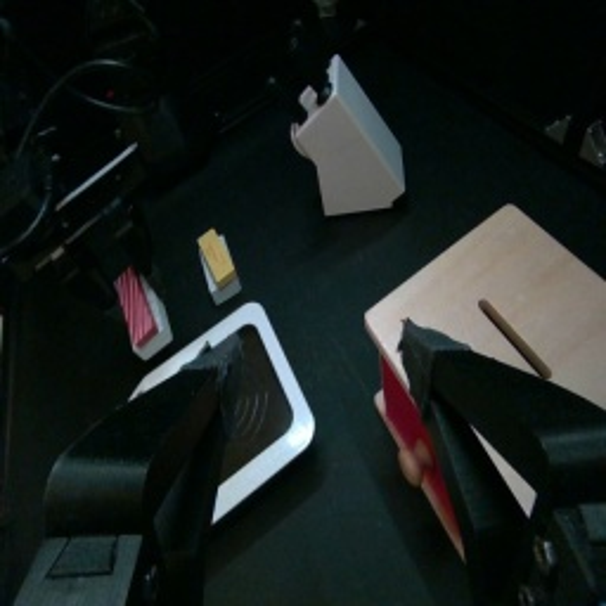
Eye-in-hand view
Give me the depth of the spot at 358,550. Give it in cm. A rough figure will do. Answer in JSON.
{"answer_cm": 31}
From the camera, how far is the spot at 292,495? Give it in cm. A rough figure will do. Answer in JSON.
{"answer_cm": 34}
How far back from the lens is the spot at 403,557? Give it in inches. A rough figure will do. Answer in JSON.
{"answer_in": 12}
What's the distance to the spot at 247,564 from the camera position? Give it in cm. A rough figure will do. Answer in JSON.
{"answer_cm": 32}
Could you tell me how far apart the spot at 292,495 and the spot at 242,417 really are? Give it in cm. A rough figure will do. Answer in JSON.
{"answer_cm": 7}
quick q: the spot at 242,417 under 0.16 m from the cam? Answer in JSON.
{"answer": false}
